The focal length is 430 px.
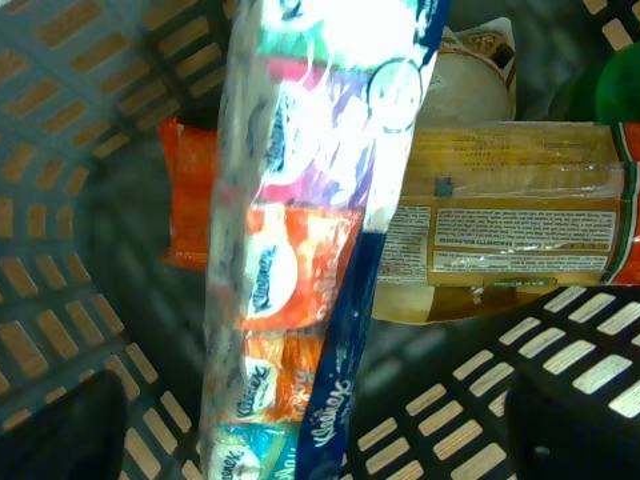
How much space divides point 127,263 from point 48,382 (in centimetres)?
9.9

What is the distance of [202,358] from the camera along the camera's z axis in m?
0.275

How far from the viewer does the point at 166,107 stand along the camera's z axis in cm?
26.2

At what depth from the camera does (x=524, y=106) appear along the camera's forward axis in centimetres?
28.6

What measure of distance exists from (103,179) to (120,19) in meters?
0.120

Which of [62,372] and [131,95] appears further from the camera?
[131,95]

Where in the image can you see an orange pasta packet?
(548, 212)

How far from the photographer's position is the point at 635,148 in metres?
0.185

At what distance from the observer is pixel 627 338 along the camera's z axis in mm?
204

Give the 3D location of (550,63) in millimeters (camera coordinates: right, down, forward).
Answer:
(157, -121, 288)

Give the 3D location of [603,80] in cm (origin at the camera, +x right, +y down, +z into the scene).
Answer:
(14.4, -8.1, 21.3)

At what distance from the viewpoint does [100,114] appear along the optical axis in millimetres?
234

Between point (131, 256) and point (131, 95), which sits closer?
point (131, 95)

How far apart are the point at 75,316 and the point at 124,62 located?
0.133 metres

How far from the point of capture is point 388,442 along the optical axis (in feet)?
0.811

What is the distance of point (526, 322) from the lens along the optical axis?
0.270m

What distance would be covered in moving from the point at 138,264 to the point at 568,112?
27.3 cm

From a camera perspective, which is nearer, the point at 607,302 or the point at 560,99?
the point at 607,302

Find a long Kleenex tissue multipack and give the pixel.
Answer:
[307,240]
